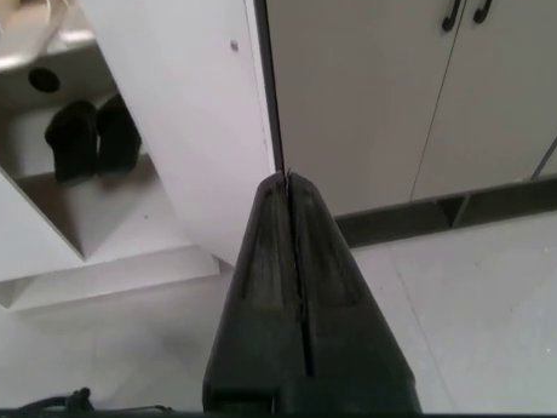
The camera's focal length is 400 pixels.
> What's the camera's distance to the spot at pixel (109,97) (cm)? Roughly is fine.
87cm
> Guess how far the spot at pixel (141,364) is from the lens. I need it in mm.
929mm
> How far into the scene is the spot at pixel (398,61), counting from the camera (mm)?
637mm
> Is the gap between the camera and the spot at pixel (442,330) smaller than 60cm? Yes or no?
no
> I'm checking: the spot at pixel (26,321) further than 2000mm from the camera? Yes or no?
no
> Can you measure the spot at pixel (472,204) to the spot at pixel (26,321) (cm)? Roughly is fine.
128cm
